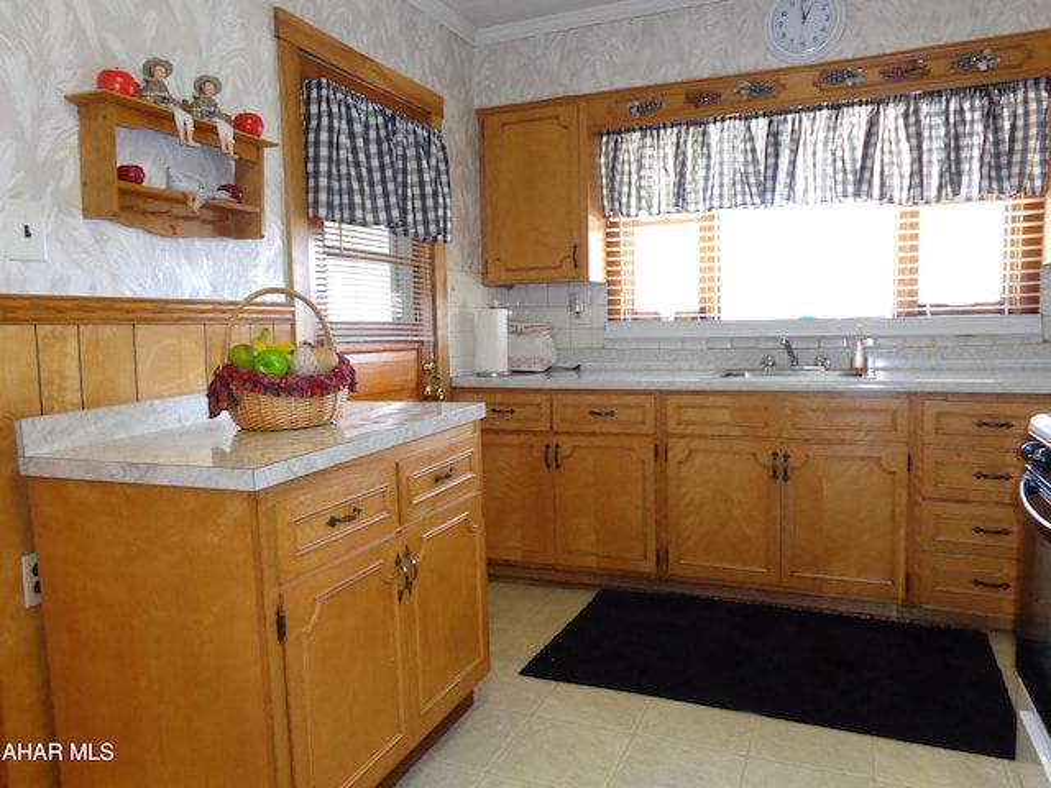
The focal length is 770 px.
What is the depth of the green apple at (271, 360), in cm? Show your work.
Edge pixels: (253, 362), (289, 362)
True size ≈ 8.6 cm
Size in pixels = 289 − 253 = 36 px
Distance = focal length × true size / size in pixels = 770 × 8.6 / 36 = 183.9 cm
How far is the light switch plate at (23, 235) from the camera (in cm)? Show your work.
Edge pixels: (25, 202), (25, 261)
True size ≈ 12.9 cm
Size in pixels = 261 − 202 = 59 px
Distance = focal length × true size / size in pixels = 770 × 12.9 / 59 = 168.4 cm
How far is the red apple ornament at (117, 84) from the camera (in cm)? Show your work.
Edge pixels: (96, 77), (138, 86)
True size ≈ 9.9 cm
Size in pixels = √((138 − 96)² + (86 − 77)²) = 43 px
Distance = focal length × true size / size in pixels = 770 × 9.9 / 43 = 177.3 cm
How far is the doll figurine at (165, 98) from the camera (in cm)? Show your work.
Edge pixels: (149, 58), (183, 144)
True size ≈ 22.7 cm
Size in pixels = √((183 − 149)² + (144 − 58)²) = 92 px
Distance = focal length × true size / size in pixels = 770 × 22.7 / 92 = 190.0 cm
